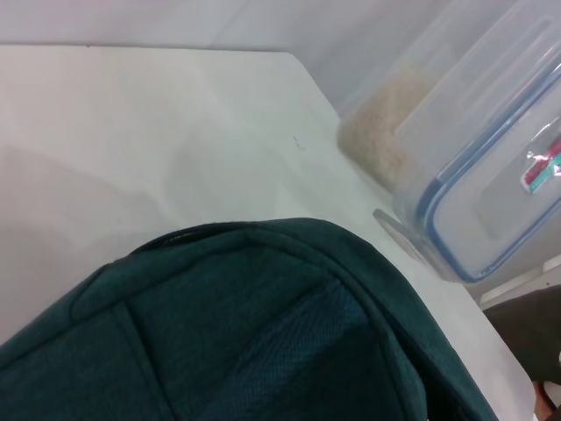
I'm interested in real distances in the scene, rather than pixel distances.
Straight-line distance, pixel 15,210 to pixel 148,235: 10 cm.
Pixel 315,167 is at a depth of 64 cm.
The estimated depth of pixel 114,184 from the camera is 40 cm.
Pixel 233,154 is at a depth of 54 cm.
